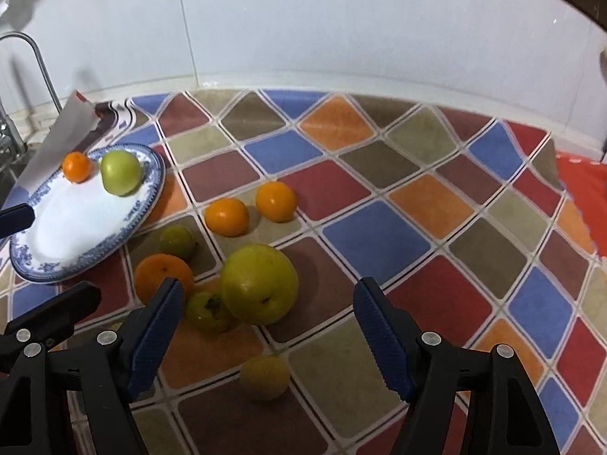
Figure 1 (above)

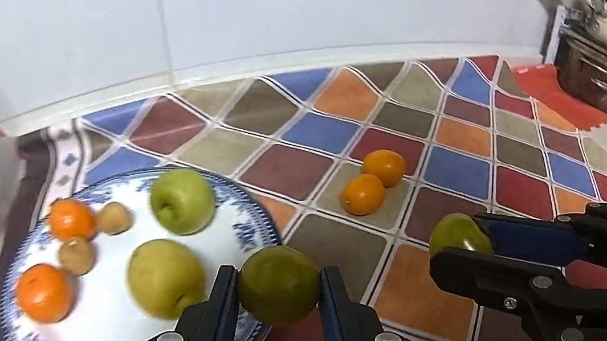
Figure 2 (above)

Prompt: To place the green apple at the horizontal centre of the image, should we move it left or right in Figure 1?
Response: right

